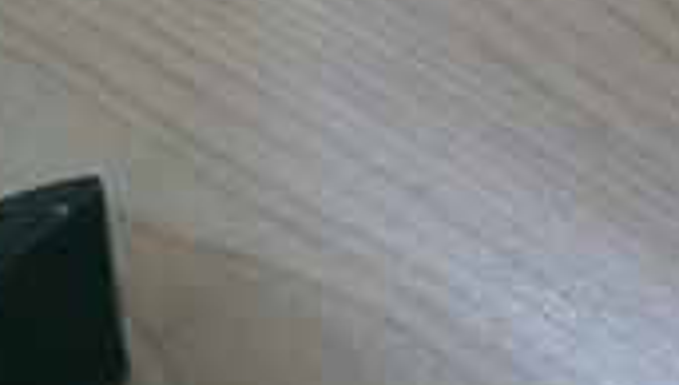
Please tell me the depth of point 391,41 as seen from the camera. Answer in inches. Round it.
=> 4 inches
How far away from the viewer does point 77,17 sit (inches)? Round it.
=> 5 inches
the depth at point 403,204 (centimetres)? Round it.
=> 10 centimetres
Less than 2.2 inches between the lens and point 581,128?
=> nope
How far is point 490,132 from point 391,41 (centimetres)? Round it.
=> 2 centimetres
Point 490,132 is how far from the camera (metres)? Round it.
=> 0.11 metres
